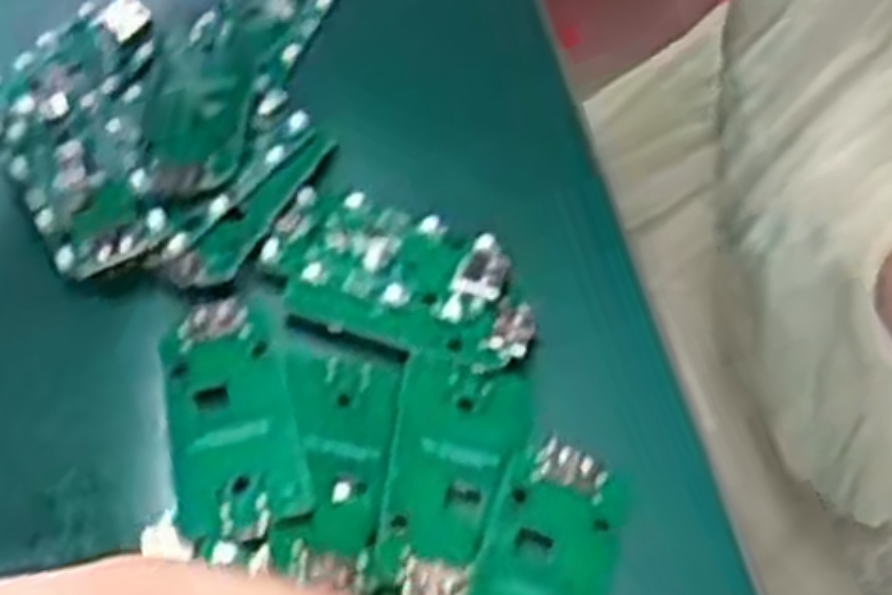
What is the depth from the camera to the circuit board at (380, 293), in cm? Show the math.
Edges: (262, 248), (537, 332)
Physical size across the line of sight ≈ 7.4 cm
Apparent size = √((537 − 262)² + (332 − 248)²) = 288 px
Focal length ≈ 1420 px
Distance = focal length × physical size / apparent size = 1420 × 7.4 / 288 = 36.5 cm
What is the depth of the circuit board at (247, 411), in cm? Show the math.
Edges: (216, 302), (250, 547)
Physical size across the line of sight ≈ 6.0 cm
Apparent size = √((250 − 216)² + (547 − 302)²) = 247 px
Distance = focal length × physical size / apparent size = 1420 × 6.0 / 247 = 34.5 cm
